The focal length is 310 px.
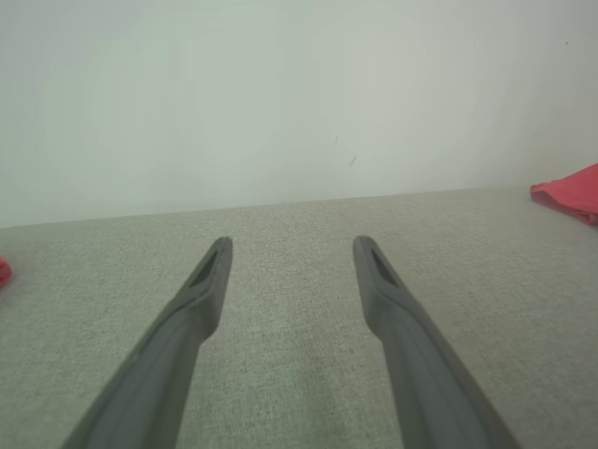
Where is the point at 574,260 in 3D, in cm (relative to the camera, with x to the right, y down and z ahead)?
(22.8, 3.0, 24.4)

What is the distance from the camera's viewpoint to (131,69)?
382 millimetres

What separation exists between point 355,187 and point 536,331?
386mm

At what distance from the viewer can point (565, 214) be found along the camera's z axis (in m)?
0.333

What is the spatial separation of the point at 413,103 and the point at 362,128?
0.300 ft

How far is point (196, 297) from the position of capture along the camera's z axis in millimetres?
78

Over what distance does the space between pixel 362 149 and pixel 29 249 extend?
454mm

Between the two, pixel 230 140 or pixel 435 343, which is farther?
pixel 230 140

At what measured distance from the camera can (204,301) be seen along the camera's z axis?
79mm

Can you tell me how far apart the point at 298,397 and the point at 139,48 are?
43.5 cm

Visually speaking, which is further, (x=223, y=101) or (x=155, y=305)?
(x=223, y=101)

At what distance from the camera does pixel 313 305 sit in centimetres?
18.6

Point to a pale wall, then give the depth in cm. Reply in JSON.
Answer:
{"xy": [265, 94], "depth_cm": 43.6}

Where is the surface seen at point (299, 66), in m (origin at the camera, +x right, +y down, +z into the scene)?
(0.002, -0.223, 0.432)

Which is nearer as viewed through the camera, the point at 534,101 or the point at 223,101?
the point at 223,101

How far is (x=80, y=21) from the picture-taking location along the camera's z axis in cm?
34.8

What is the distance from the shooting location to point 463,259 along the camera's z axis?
0.782 ft

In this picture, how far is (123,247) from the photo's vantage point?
24.5 centimetres
